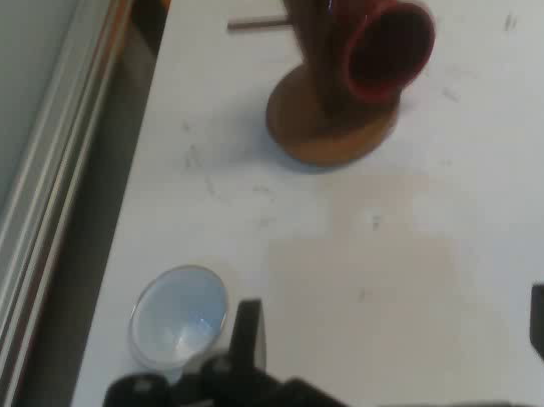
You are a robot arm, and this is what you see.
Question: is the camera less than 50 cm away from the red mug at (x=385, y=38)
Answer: Nope

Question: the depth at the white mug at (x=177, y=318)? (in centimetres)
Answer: 54.9 cm

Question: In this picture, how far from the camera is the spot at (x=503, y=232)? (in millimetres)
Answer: 535 mm

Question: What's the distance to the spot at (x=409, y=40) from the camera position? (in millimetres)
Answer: 602 mm

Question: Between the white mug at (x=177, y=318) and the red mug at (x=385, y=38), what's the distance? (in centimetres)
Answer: 35.1 cm

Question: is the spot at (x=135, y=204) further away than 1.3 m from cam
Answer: Nope

